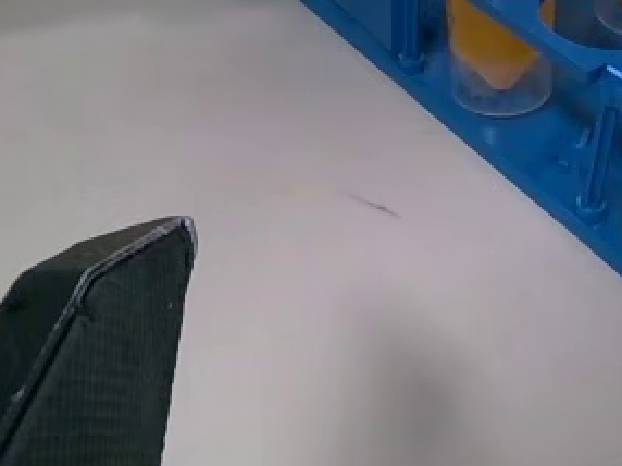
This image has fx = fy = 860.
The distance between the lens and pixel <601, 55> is 17.5 centimeters.
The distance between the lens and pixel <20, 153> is 22.8 centimeters.
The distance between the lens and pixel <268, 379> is 17.6 centimeters.
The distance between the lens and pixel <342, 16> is 26.2 centimeters.
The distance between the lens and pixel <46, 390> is 6.9 centimeters.
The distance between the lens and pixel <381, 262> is 19.9 centimeters.
